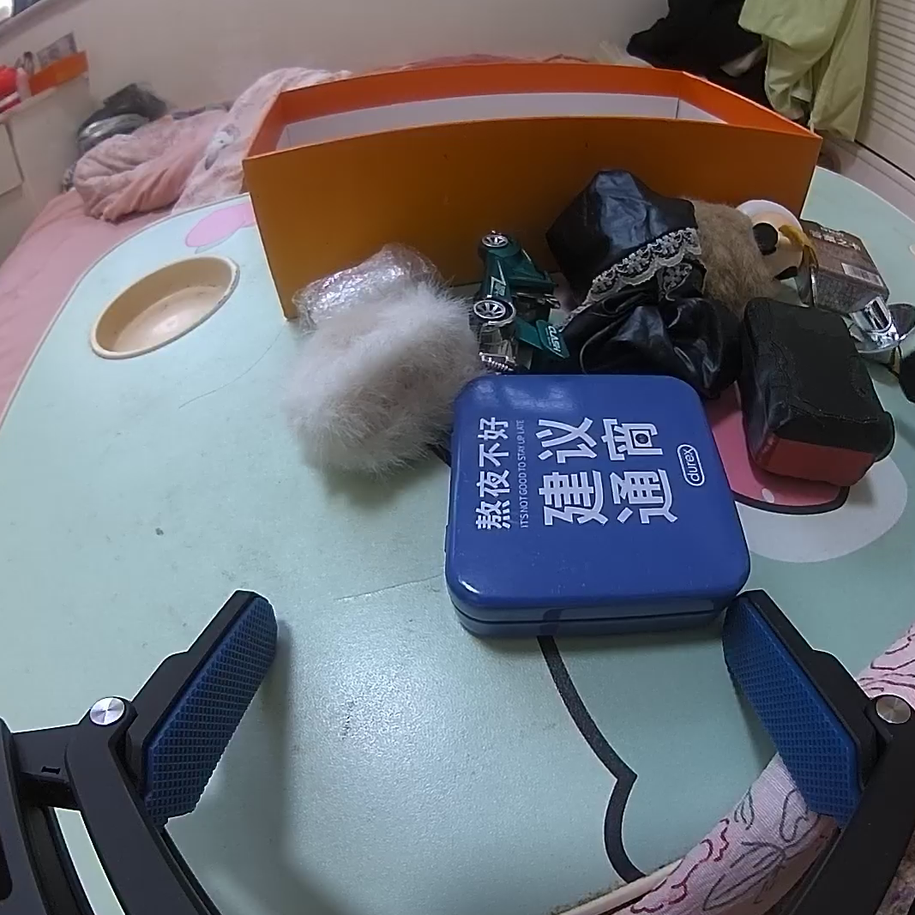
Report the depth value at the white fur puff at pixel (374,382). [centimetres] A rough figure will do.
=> 13 centimetres from the camera.
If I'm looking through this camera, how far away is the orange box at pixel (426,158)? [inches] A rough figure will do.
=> Maybe 6 inches.
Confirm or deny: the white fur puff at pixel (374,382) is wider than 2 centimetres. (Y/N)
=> Y
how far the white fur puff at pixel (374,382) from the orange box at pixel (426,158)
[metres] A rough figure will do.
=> Roughly 0.09 metres in a straight line.
